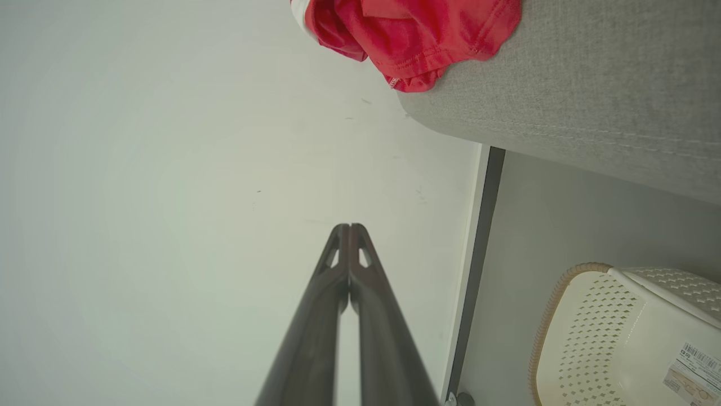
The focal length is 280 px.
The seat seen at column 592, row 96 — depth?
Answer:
The seat seen at column 592, row 96 sits about 12.9cm away.
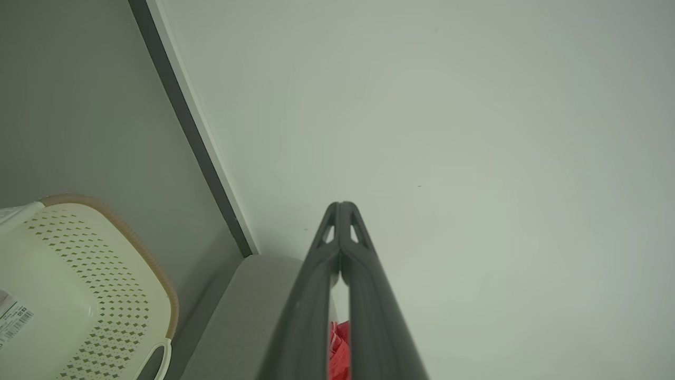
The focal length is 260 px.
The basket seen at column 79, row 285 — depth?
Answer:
The basket seen at column 79, row 285 sits about 37.8cm away.
